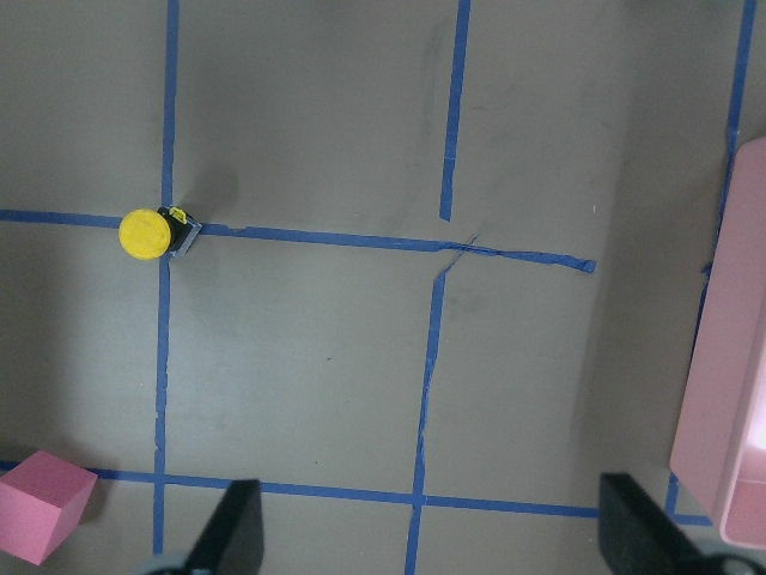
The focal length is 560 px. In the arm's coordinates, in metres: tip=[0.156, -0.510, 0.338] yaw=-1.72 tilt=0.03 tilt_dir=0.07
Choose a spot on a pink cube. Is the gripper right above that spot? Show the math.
Pink cube: at (46, 491)
Spot straight below the gripper: (404, 324)
Gap right in the picture ≈ -0.309 m
Gap up in the picture ≈ -0.131 m
Picture right, in the arm's axes = (cos(yaw), sin(yaw)) = (cos(-1.72), sin(-1.72)) = (-0.149, -0.989)
Picture up, in the arm's axes = (-sin(yaw), cos(yaw)) = (0.989, -0.149)
Move = gap right × picture right + gap up × picture up = -0.309 × (-0.149, -0.989) + (-0.131) × (0.989, -0.149) = (-0.084, 0.325) m
New position = tip + move = (0.156, -0.510) + (-0.084, 0.325) = (0.072, -0.185) m
Length of the move = √((-0.084)² + 0.325²) = 0.336 m
Lined up (within 0.02 m)? 0.336 ≥ 0.02, so no
